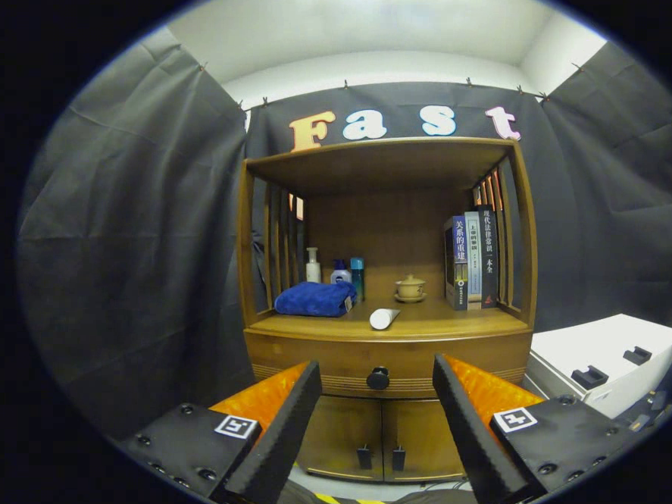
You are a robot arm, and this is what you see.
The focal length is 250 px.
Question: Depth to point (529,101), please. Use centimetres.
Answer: 106.5 cm.

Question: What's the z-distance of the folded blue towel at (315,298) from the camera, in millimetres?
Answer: 598 mm.

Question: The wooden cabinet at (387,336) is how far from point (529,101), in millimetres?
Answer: 2080 mm.

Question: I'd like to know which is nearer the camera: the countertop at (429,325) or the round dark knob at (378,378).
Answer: The round dark knob.

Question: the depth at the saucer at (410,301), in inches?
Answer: 27.2 in.

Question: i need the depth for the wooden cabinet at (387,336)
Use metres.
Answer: 0.422 m.

